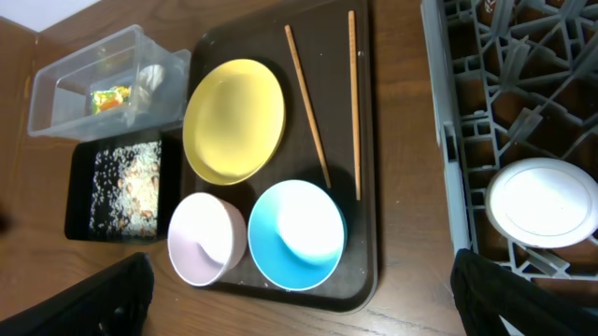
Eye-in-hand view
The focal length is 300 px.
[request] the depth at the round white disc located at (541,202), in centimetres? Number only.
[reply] 19.1
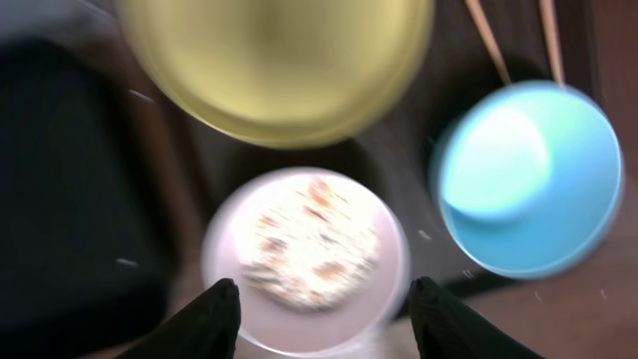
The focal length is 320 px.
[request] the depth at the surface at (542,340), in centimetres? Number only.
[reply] 27.3
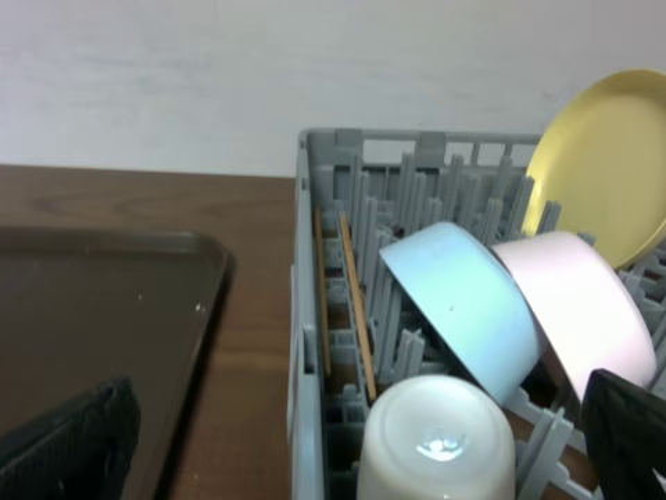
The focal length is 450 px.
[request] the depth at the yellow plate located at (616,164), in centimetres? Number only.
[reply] 37.1
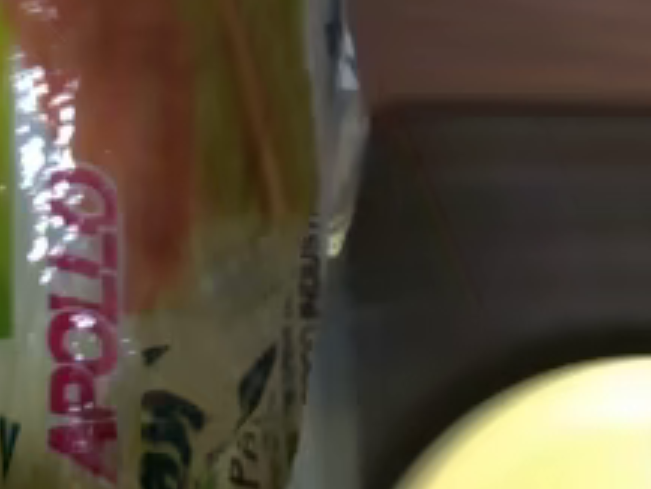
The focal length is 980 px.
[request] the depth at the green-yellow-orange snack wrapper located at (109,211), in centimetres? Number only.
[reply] 9.1
